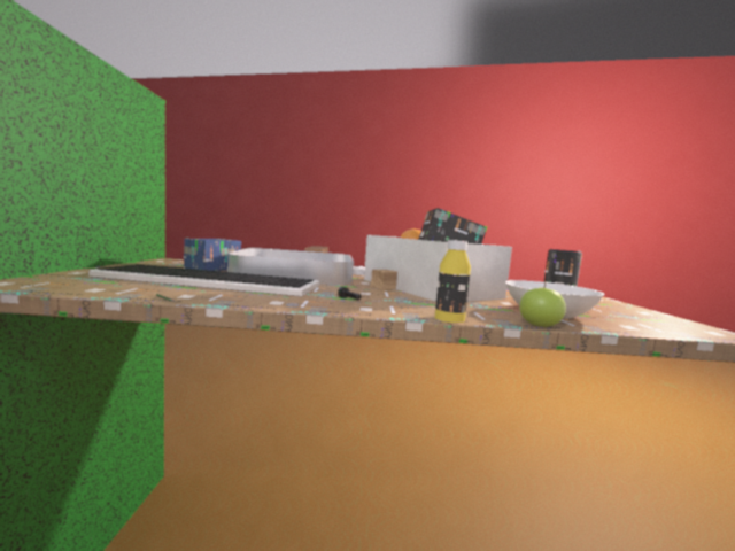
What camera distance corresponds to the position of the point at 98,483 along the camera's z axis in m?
0.882

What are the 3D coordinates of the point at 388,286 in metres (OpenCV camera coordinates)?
(0.049, 0.025, 0.808)

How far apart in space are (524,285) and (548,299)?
211 mm

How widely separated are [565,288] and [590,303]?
124 millimetres

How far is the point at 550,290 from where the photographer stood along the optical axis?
1.779ft

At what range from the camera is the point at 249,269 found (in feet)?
2.640

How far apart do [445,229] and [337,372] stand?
5.280ft

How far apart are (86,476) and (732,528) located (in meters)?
1.936

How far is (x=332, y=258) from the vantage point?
43.11 inches

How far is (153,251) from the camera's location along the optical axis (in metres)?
1.045

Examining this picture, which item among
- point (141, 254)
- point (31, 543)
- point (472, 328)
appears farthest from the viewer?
point (141, 254)

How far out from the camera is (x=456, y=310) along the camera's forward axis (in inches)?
21.22

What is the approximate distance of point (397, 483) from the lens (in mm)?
1248

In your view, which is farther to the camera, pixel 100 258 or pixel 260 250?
pixel 260 250

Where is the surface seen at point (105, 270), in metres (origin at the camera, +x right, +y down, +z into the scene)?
(-0.525, -0.010, 0.701)

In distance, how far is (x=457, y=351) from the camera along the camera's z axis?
2754mm

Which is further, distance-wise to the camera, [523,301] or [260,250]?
[260,250]

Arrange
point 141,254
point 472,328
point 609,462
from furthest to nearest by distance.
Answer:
point 609,462 > point 141,254 > point 472,328

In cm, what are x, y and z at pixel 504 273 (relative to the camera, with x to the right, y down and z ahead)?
(30.9, -0.4, 78.8)

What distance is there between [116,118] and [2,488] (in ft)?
2.632

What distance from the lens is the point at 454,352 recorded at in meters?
2.720

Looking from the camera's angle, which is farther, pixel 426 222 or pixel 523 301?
pixel 426 222

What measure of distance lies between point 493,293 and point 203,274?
61.9 cm
